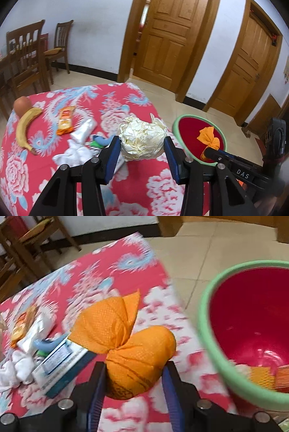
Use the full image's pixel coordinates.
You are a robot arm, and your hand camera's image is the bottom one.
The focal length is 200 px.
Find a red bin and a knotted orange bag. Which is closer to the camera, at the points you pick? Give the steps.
Red bin: pixel (276, 331), depth ≈ 36.4 cm
Knotted orange bag: pixel (133, 351), depth ≈ 10.9 cm
Depths: 10.9 < 36.4
Closer to the camera: knotted orange bag
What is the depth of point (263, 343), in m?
0.41
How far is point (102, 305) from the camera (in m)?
0.13
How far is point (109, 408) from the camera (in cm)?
20.6
